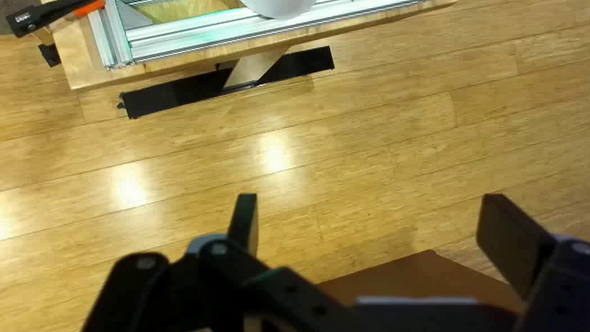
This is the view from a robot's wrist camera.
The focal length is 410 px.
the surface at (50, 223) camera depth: 1.26 meters
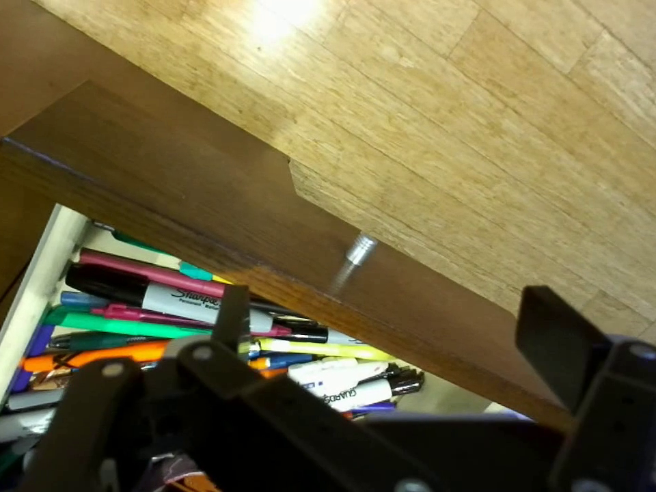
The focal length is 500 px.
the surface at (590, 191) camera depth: 1.66 meters
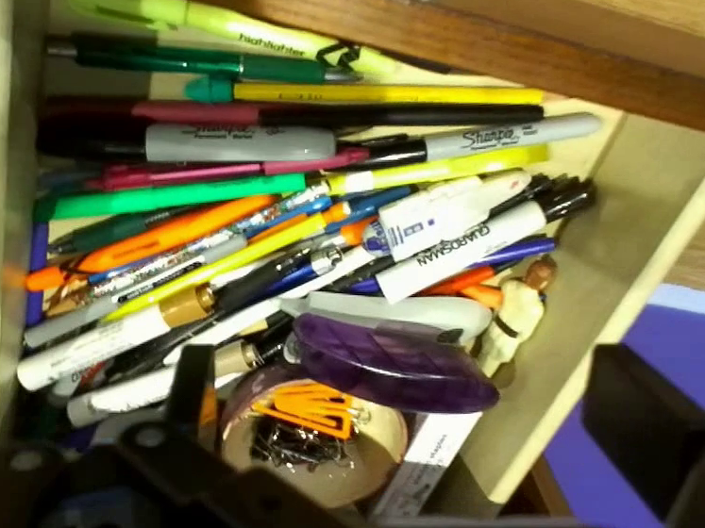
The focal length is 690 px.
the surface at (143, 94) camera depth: 0.32 meters
